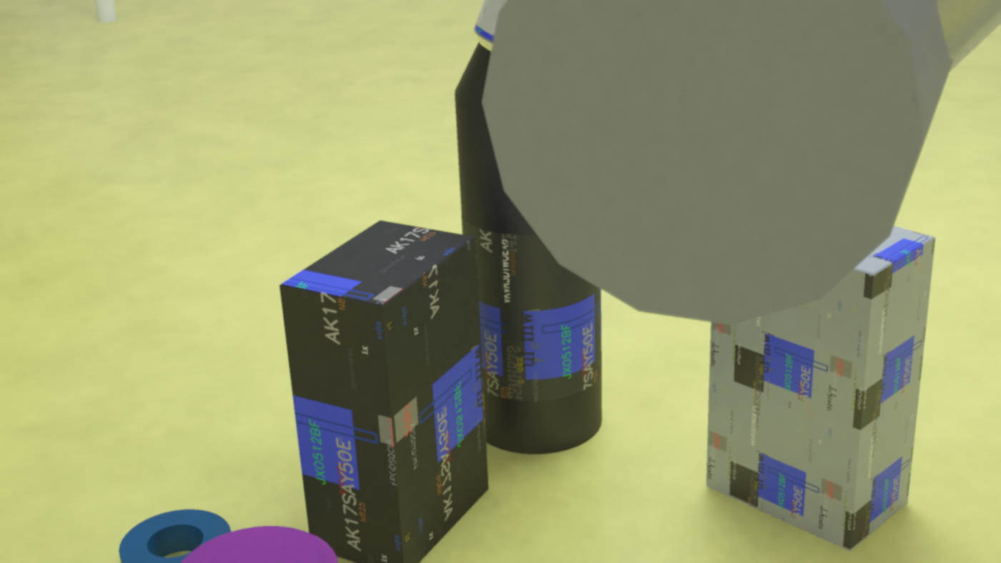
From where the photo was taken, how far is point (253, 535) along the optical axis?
615 mm

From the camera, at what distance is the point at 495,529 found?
799mm

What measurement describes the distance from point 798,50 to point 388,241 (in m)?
0.485

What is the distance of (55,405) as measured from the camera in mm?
957

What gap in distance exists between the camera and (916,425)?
886mm

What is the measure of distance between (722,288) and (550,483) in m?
0.530

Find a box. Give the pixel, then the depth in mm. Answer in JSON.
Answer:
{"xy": [826, 398], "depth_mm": 740}

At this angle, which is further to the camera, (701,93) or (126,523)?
(126,523)

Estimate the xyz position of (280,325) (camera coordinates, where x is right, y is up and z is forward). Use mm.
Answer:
(-174, -35, 1060)

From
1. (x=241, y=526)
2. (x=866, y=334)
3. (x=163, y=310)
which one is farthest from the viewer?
(x=163, y=310)

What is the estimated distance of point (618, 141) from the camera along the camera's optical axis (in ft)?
1.055

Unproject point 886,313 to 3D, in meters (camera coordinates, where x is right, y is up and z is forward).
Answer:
(0.205, -0.017, 0.714)

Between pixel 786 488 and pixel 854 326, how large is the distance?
0.123 metres

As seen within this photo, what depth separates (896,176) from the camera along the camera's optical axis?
29.9 centimetres

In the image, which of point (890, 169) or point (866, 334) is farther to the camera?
point (866, 334)

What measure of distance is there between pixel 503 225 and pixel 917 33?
1.706ft

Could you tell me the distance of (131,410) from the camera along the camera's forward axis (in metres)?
0.946

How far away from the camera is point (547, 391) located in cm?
85.3
